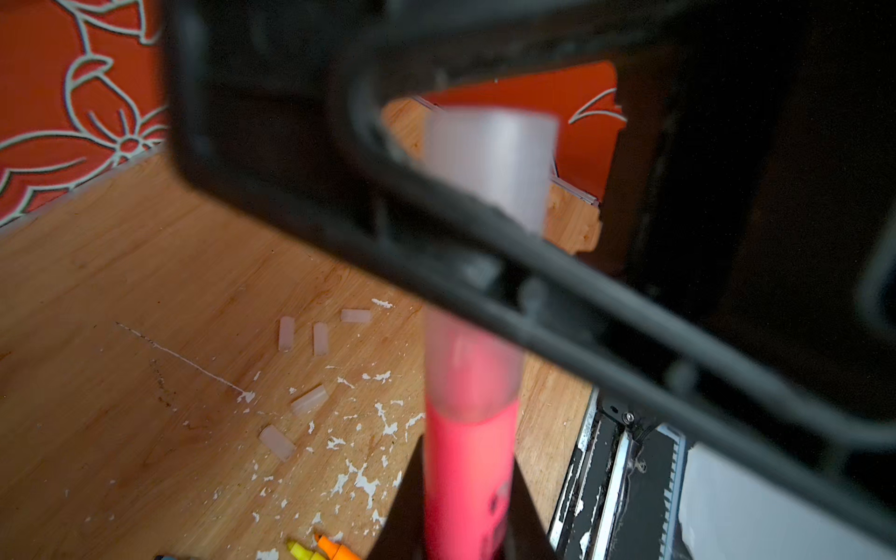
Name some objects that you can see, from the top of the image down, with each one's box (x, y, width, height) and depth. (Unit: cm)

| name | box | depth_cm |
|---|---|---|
| small translucent plastic piece | [341, 309, 31, 14] | 40.3 |
| small translucent plastic piece | [279, 316, 16, 36] | 38.1 |
| small translucent plastic piece | [313, 322, 16, 34] | 38.6 |
| small translucent plastic piece | [290, 385, 39, 31] | 34.5 |
| small translucent plastic piece | [259, 425, 37, 37] | 32.3 |

